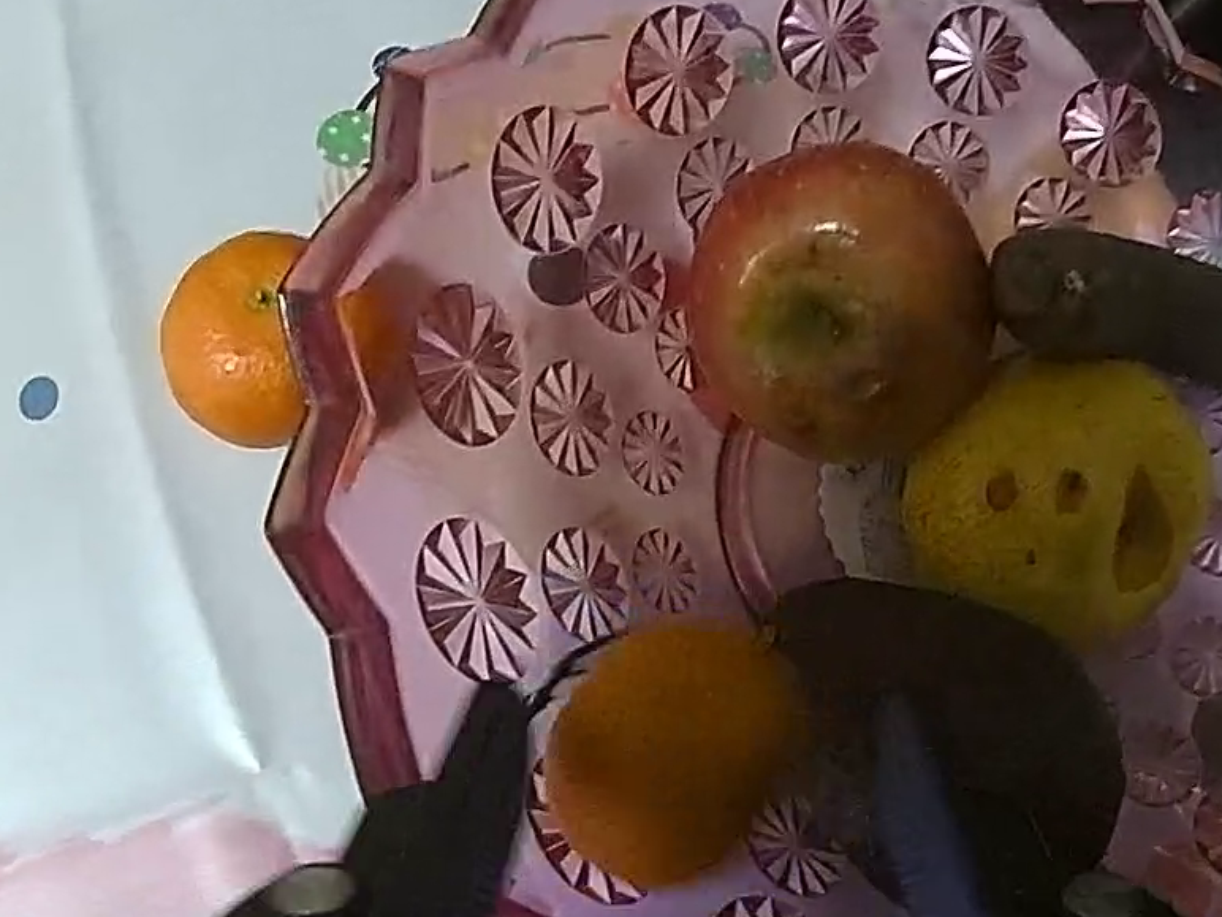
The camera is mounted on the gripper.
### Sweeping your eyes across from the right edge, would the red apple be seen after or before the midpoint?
before

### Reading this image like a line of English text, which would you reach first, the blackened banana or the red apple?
the red apple

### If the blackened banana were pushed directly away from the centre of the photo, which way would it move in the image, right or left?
right

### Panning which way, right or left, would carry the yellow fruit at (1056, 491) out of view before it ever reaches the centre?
left

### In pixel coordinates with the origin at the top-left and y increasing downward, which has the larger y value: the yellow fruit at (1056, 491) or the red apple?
the yellow fruit

